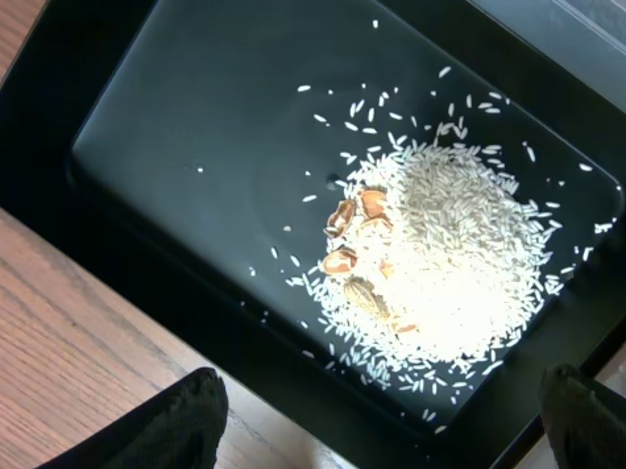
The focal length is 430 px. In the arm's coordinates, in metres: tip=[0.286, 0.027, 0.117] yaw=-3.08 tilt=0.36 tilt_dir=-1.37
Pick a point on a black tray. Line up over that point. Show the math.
Black tray: pixel (102, 183)
Spot straight below the gripper: (389, 282)
Error right in the image ~ -0.153 m
Error up in the image ~ 0.048 m
Image right, in the arm's axes = (cos(yaw), sin(yaw)) = (cos(-3.08), sin(-3.08)) = (-0.998, -0.062)
Image up, in the arm's axes = (-sin(yaw), cos(yaw)) = (0.062, -0.998)
Move = error right * image right + error up * image up = -0.153 * (-0.998, -0.062) + 0.048 * (0.062, -0.998) = (0.156, -0.038) m
Target = tip + move = (0.286, 0.027) + (0.156, -0.038) = (0.442, -0.011) m
Length of the move = sqrt(0.156**2 + (-0.038)**2) = 0.161 m
Lined up already (within 0.02 m)? 0.161 >= 0.02, so no
